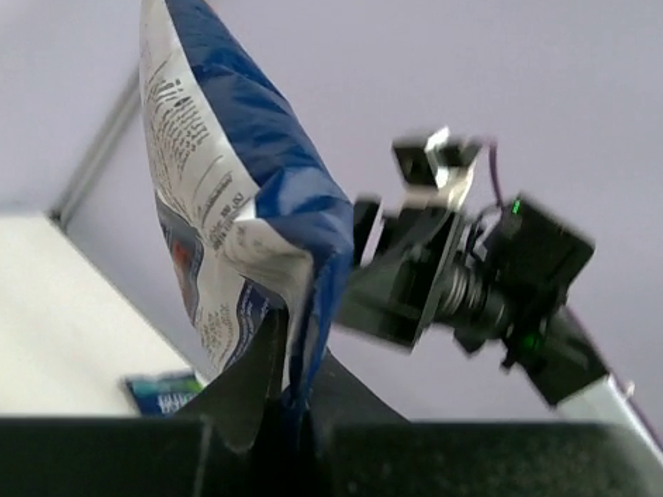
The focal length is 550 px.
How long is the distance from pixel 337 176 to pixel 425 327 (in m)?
0.53

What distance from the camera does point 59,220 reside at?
102.6 cm

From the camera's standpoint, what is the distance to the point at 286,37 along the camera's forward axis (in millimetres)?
874

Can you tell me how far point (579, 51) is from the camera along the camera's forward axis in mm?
762

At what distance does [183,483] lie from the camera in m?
0.03

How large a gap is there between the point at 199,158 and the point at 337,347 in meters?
0.79

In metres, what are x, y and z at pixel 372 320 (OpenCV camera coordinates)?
(0.026, 0.046, 0.356)

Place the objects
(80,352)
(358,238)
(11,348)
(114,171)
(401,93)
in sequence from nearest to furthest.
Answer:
1. (358,238)
2. (11,348)
3. (80,352)
4. (401,93)
5. (114,171)

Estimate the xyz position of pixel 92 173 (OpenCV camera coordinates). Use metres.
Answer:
(-0.448, -0.140, 1.000)

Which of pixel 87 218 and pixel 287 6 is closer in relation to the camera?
pixel 287 6

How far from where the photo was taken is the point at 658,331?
77.1cm

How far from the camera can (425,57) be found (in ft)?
2.68

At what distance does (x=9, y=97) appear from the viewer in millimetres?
756

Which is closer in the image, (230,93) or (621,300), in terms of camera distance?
(230,93)

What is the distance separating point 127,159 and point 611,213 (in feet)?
2.61

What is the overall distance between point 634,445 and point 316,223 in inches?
2.97

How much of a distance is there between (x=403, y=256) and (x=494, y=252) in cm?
10.8

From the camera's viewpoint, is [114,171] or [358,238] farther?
[114,171]

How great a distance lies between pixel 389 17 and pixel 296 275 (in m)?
0.81

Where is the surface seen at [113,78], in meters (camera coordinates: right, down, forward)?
(-0.370, -0.289, 0.908)

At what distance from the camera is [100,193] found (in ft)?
3.31

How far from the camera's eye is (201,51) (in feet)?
0.46

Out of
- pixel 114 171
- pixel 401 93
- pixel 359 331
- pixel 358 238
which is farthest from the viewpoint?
pixel 114 171
